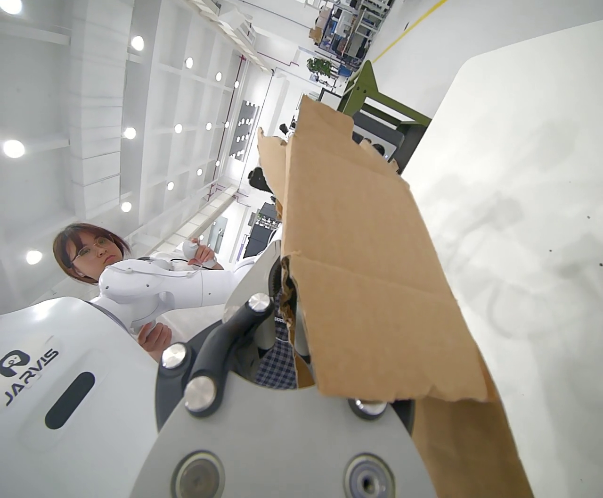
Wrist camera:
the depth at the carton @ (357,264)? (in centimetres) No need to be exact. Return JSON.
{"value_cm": 8}
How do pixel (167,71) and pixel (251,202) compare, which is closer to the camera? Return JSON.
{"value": "pixel (167,71)"}
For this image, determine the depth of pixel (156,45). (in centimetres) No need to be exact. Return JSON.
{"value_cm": 374}
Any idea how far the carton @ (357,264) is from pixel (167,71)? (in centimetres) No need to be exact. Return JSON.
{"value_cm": 599}
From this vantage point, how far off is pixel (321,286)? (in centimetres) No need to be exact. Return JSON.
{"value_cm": 7}
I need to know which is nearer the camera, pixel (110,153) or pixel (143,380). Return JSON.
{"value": "pixel (143,380)"}
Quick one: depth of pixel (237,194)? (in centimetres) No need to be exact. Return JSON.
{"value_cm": 645}
